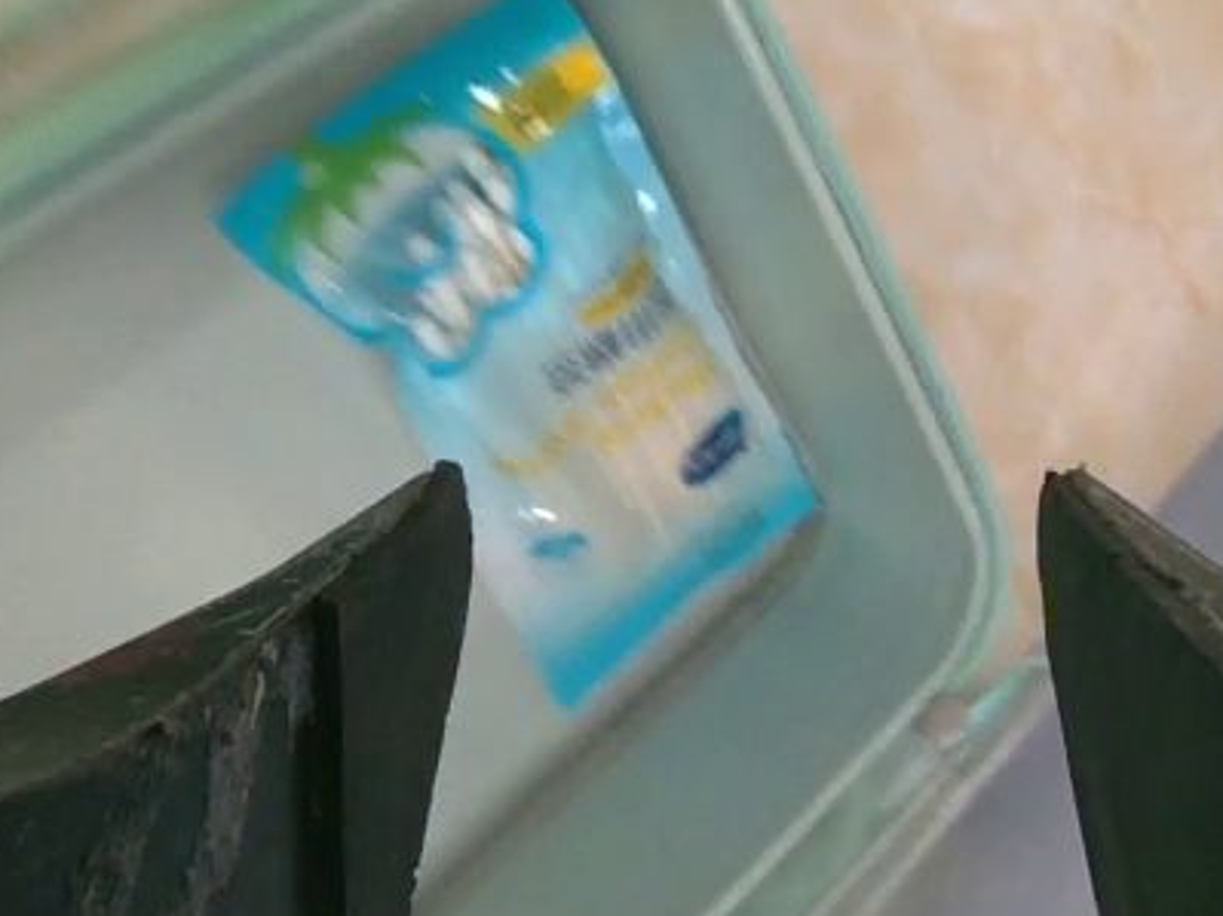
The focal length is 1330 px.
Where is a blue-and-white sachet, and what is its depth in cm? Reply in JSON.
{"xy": [516, 359], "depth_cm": 31.3}
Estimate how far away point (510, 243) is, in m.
0.306
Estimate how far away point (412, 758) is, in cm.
12.4
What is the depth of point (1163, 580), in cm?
10.9
